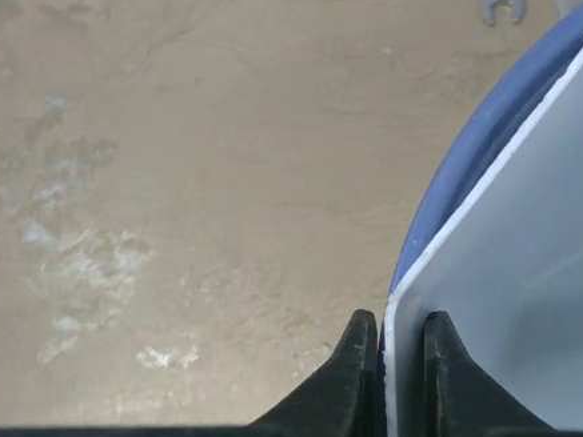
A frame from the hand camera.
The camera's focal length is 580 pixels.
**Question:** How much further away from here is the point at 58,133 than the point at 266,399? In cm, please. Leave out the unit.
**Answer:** 7.3

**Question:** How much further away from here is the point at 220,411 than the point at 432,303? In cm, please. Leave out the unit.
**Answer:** 29.4

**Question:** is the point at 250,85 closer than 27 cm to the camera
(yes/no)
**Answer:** No

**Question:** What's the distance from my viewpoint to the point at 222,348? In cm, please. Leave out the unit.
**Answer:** 43.1

